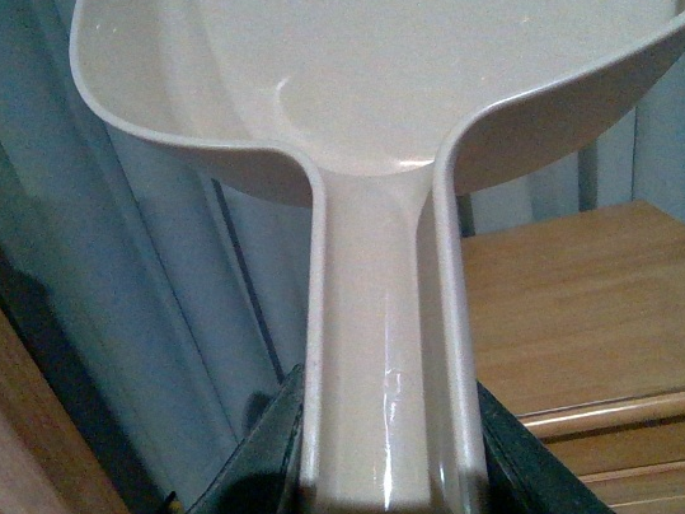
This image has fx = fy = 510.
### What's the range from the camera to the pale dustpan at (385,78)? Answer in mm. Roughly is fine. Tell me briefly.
In this image, the depth of the pale dustpan at (385,78) is roughly 188 mm.

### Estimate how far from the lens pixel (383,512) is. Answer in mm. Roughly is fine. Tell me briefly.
Along the camera's viewing axis, pixel (383,512) is 77 mm out.

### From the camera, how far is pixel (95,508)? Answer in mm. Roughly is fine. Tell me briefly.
The camera is separated from pixel (95,508) by 482 mm.

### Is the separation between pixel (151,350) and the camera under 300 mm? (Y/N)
N

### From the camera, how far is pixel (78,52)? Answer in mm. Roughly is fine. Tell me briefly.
Pixel (78,52) sits 163 mm from the camera.

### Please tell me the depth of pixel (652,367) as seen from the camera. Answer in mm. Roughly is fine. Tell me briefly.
The distance from the camera to pixel (652,367) is 458 mm.

